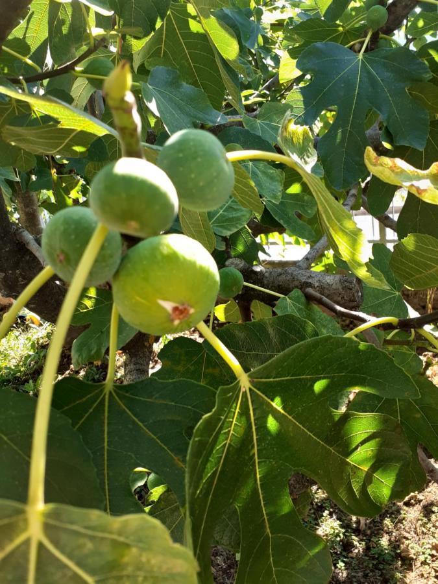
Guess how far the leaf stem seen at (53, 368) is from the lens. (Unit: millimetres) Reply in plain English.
The leaf stem seen at (53, 368) has a depth from the camera of 318 mm.
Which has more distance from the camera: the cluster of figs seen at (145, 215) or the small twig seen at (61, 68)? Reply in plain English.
Between the cluster of figs seen at (145, 215) and the small twig seen at (61, 68), the one that lies farther from the camera is the small twig.
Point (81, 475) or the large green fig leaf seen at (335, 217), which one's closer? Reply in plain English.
Comparing how far the large green fig leaf seen at (335, 217) and point (81, 475) are from the camera, the nearer is point (81, 475).
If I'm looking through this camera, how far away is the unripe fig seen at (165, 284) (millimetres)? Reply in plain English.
Along the camera's viewing axis, the unripe fig seen at (165, 284) is 330 mm out.
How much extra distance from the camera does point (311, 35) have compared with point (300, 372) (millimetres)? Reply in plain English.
From the camera, point (311, 35) is more distant than point (300, 372) by 414 mm.
